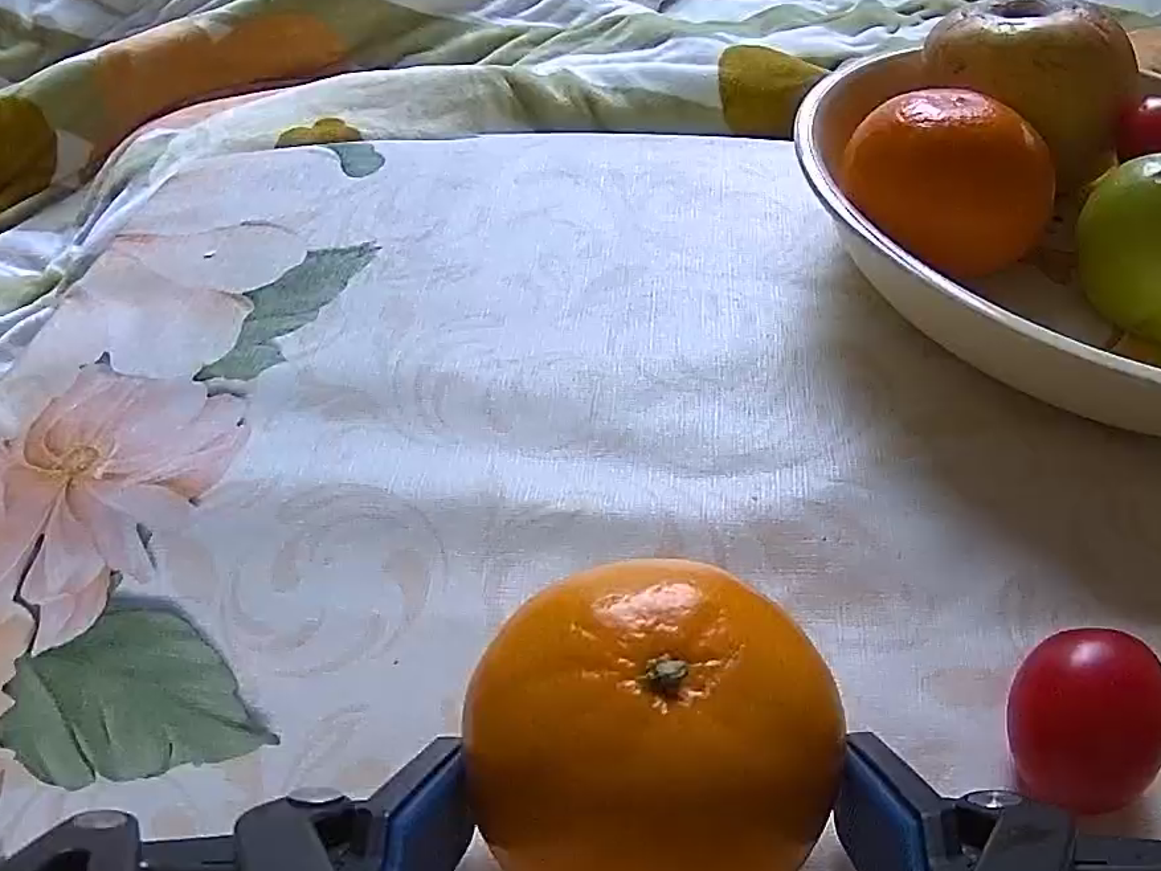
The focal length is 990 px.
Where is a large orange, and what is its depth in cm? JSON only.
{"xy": [654, 747], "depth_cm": 12.1}
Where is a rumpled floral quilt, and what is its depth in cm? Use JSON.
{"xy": [129, 46], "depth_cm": 71.2}
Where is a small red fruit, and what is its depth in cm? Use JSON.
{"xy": [1091, 720], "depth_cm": 15.1}
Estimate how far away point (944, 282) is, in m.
0.208
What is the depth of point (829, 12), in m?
0.880
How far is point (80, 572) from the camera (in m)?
0.204
